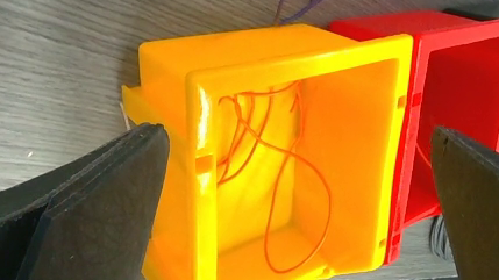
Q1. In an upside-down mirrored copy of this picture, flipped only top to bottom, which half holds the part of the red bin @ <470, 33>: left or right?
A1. right

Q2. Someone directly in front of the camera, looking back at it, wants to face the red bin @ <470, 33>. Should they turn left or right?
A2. left

